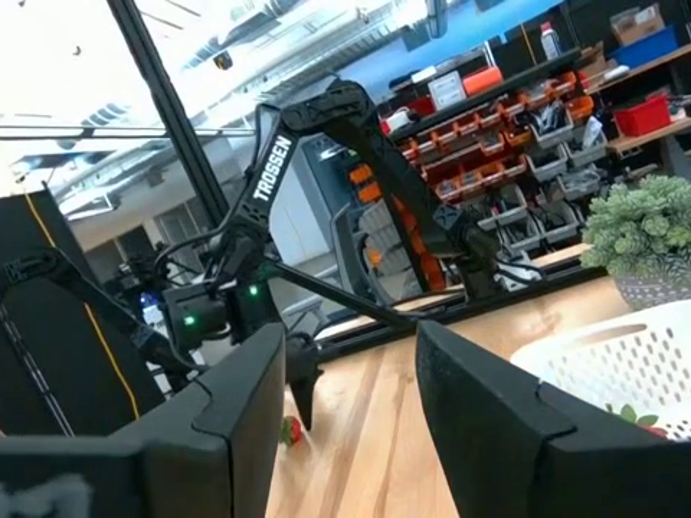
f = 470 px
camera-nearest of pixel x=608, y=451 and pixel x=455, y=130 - pixel x=608, y=451
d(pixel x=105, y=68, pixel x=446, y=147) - 287 cm
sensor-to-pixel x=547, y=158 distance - 210 cm
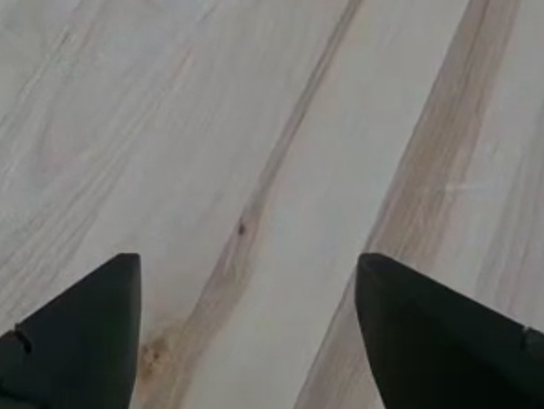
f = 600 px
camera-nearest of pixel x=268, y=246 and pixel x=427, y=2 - pixel x=268, y=246
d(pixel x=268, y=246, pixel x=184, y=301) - 4 cm
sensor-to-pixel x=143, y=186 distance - 21 cm
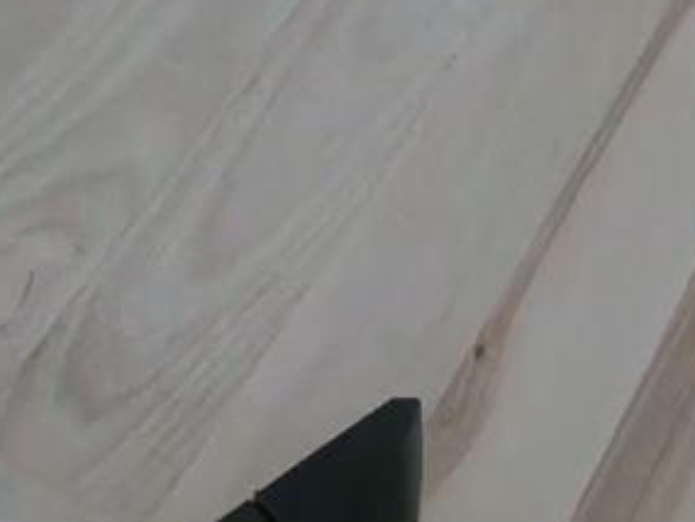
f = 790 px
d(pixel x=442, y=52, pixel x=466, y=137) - 3 cm
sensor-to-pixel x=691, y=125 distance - 23 cm
